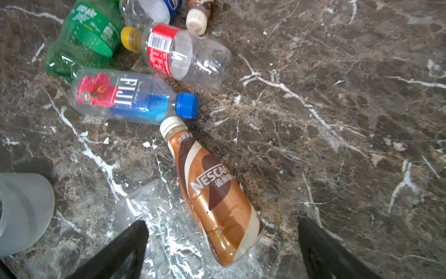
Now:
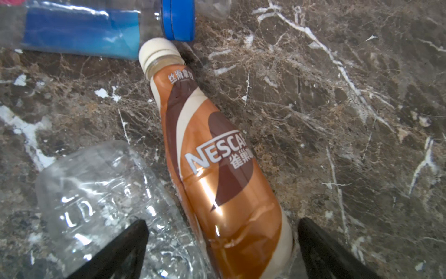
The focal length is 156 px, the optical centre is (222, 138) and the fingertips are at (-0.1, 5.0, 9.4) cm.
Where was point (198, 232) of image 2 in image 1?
[202, 229]
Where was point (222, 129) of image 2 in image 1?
[210, 165]
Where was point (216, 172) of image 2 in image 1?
[208, 190]
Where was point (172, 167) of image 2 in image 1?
[183, 191]
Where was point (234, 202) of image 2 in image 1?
[218, 207]
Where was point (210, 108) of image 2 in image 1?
[203, 153]
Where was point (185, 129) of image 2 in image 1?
[189, 168]
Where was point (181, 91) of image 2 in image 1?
[186, 145]
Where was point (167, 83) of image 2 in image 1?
[177, 142]
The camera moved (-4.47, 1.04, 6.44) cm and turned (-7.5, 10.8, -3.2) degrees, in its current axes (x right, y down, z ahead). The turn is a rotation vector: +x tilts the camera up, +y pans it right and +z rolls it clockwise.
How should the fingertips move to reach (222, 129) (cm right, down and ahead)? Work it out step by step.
Same point in image 1: (210, 165)
Lens distortion: small
Corrected for the turn = (210, 165) rotated by (7.5, -10.8, 3.2) degrees = (179, 143)
Parallax in x = 179 - 222 = -43 px
Pixels from centre = 179 - 222 = -43 px
Depth = (focal length * move right - pixels from centre * move ahead) / parallax = (156 * (-4.47) - (-43) * 6.44) / (-43) = (-697.32 - (-276.92)) / (-43) = -420.4 / (-43) = 9.8 cm
Right of the camera = (x - centre x) * depth / focal length = (222 - 222) * 9.8 / 156 = 0.0 cm
Down from the camera = (y - centre y) * depth / focal length = (129 - 138) * 9.8 / 156 = -0.6 cm
From the fingertips = (right, down, depth) - fingertips = (0.0, -0.6, 9.8) - (-0.1, 5.0, 9.4) = (0.1, -5.6, 0.4) cm
Is that point where the fingertips would close? no
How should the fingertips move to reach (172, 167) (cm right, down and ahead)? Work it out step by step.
Same point in image 1: (183, 191)
Lens distortion: small
Corrected for the turn = (183, 191) rotated by (7.5, -10.8, 3.2) degrees = (149, 169)
Parallax in x = 149 - 172 = -23 px
Pixels from centre = 149 - 222 = -73 px
Depth = (focal length * move right - pixels from centre * move ahead) / parallax = (156 * (-4.47) - (-73) * 6.44) / (-23) = (-697.32 - (-470.12)) / (-23) = -227.2 / (-23) = 9.9 cm
Right of the camera = (x - centre x) * depth / focal length = (172 - 222) * 9.9 / 156 = -3.2 cm
Down from the camera = (y - centre y) * depth / focal length = (167 - 138) * 9.9 / 156 = 1.8 cm
From the fingertips = (right, down, depth) - fingertips = (-3.2, 1.8, 9.9) - (-0.1, 5.0, 9.4) = (-3.1, -3.2, 0.5) cm
Is that point where the fingertips would close? no
